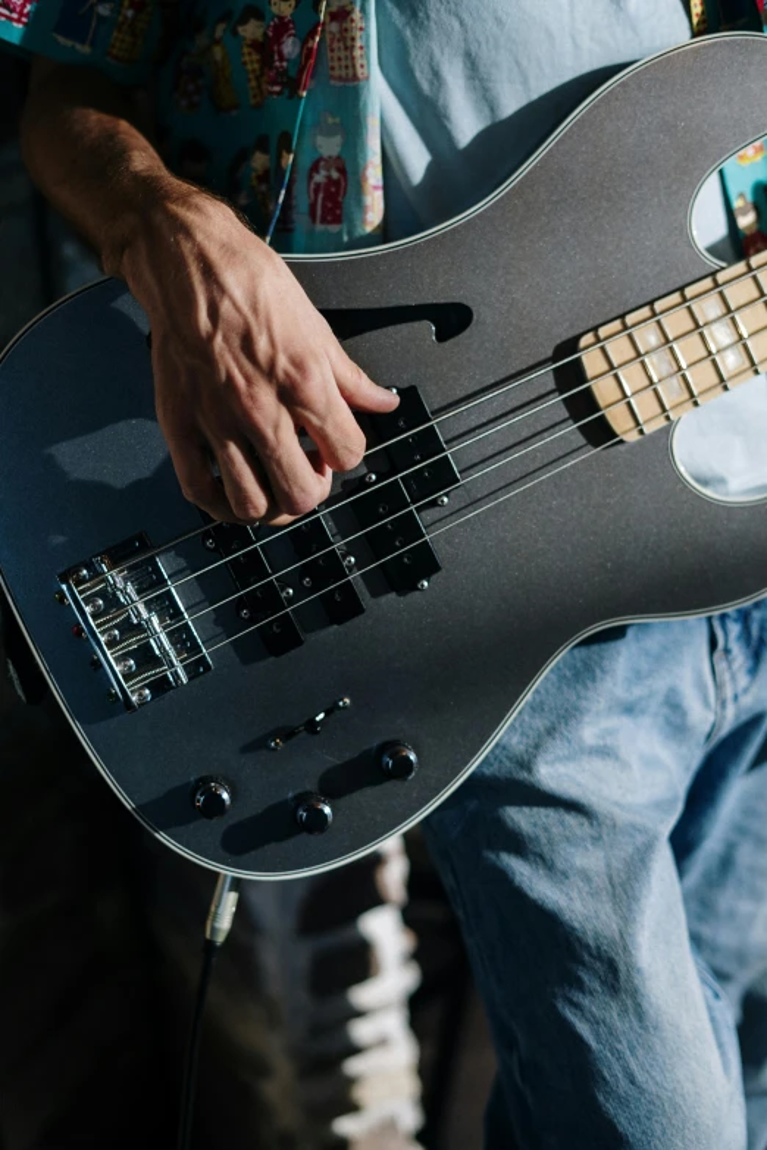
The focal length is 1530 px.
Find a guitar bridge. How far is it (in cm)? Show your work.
Pixel: (134, 621)
Endpoints: (99, 554), (169, 689)
Size in pixels = sqrt((169 - 99)^2 + (689 - 554)^2) = 152 px
Physical size ≈ 8.0 cm
Depth = focal length * physical size / size in pixels = 1530 * 8.0 / 152 = 80.5 cm
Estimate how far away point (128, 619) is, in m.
0.800
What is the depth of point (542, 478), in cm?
84.1
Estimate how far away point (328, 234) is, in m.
0.870
